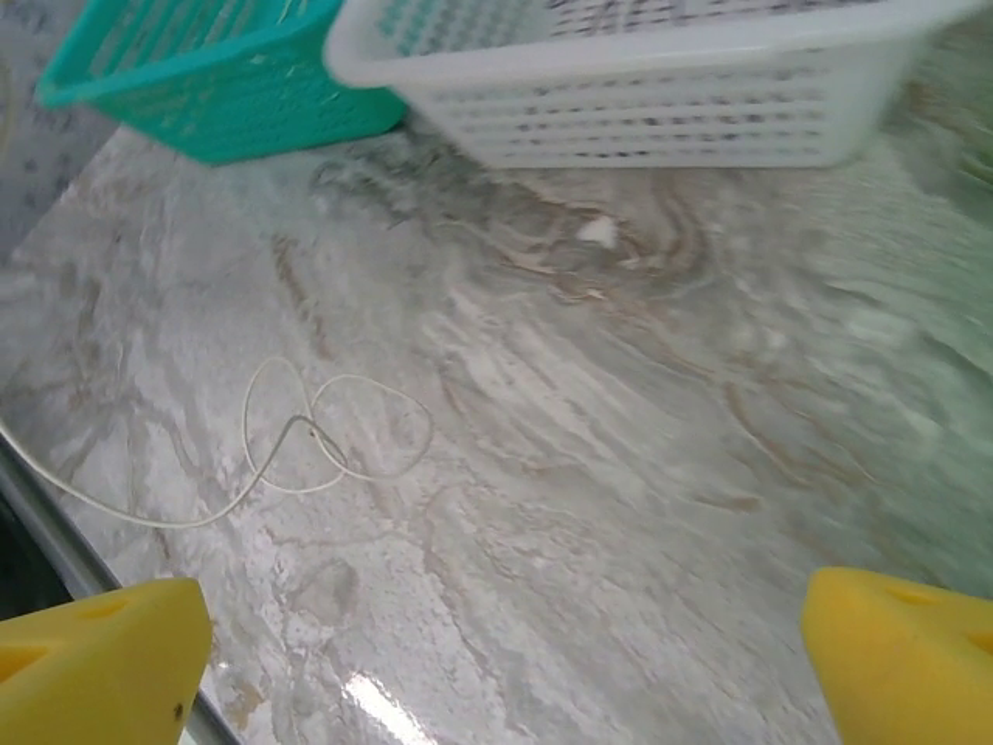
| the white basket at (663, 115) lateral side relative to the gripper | Right. |
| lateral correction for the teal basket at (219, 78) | Left. |
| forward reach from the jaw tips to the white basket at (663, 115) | 20.4 cm. |
